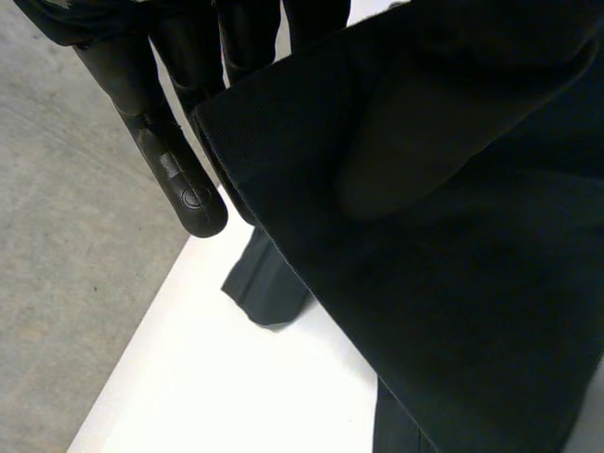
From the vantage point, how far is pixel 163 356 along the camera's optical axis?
51.6cm

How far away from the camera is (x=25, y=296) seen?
23.83 inches

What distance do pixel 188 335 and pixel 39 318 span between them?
32.0 cm

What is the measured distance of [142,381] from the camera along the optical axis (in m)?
0.526

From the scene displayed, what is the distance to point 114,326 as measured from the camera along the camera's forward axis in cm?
67.9

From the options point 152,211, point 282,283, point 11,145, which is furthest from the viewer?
point 152,211

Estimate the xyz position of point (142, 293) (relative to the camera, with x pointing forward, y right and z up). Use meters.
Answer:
(0.703, -0.305, -0.123)

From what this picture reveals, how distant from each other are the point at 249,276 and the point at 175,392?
165 millimetres

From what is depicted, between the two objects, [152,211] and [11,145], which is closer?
[11,145]

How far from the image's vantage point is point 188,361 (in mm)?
446

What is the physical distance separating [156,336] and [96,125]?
0.382m

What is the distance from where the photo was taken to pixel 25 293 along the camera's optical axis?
0.605 m

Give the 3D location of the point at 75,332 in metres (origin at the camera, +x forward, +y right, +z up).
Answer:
(0.646, -0.401, -0.181)

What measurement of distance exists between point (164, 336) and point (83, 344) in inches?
8.35

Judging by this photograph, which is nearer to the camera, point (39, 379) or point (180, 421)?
point (180, 421)

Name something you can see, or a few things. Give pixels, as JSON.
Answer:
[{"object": "cloth", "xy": [453, 284]}]

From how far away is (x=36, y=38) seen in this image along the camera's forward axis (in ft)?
1.964

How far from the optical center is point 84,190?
0.644 metres
